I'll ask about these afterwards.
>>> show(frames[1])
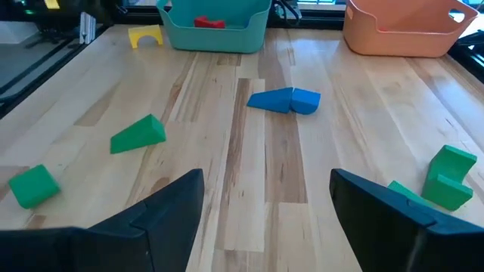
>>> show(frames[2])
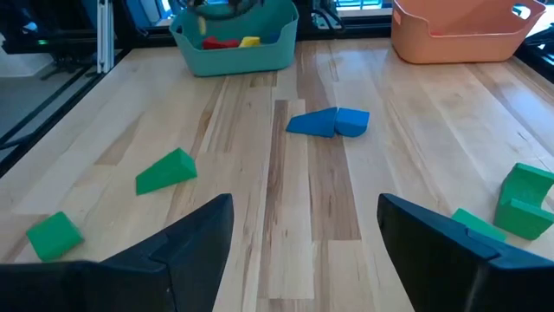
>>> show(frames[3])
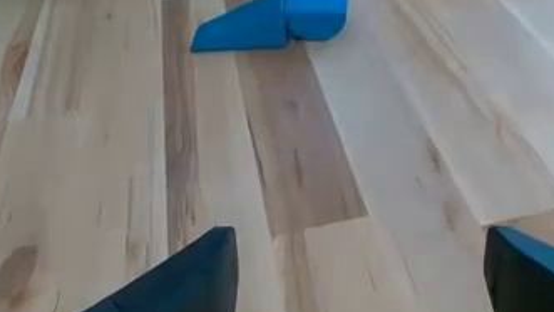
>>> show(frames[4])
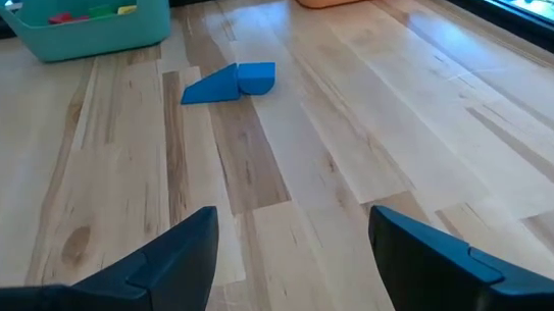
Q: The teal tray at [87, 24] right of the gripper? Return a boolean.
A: False
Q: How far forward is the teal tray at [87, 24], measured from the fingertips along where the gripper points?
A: Roughly 34.4 cm.
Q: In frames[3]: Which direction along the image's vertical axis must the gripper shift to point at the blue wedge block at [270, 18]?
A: Up.
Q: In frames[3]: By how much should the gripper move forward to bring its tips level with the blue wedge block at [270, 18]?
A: Roughly 24.2 cm.
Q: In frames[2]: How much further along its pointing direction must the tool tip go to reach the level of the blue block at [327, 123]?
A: Roughly 23.8 cm.
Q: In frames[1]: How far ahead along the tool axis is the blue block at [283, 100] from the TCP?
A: Roughly 24.0 cm.
